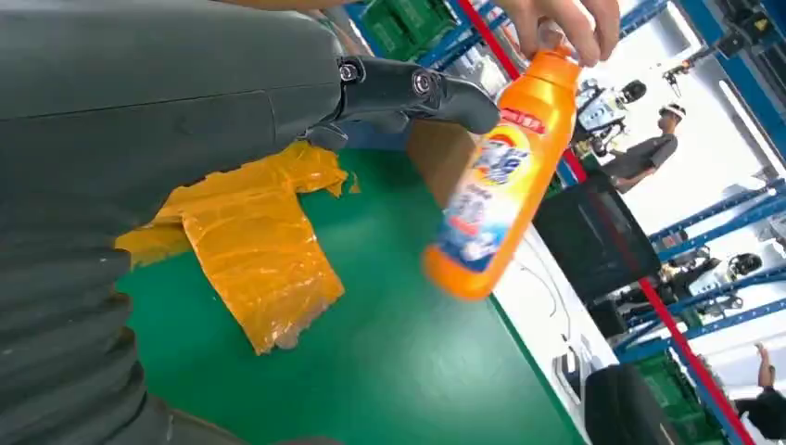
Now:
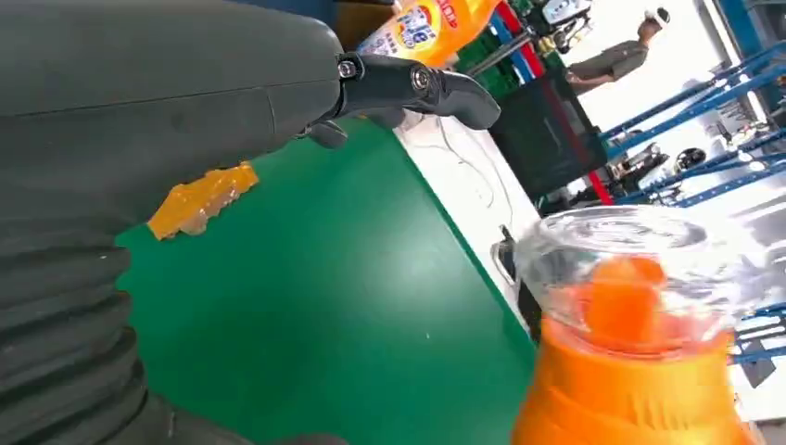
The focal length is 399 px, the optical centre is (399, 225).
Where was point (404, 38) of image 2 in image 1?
[481, 157]
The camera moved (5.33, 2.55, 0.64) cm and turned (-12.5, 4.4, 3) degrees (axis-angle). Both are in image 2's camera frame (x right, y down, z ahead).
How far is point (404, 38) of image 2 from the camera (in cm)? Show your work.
Same point in image 1: (481, 157)
Lens distortion: small
With the camera's turn undone = (481, 157) rotated by (12.5, -4.4, -3) degrees = (447, 60)
Parallax in x = 447 − 404 = 43 px
Pixels from centre = 447 − 399 = 48 px
Depth = (focal length × move right − pixels from centre × move ahead) / parallax = (399 × 5.33 − 48 × 0.64) / 43 = (2126.67 − 30.72) / 43 = 2095.95 / 43 = 48.7 cm
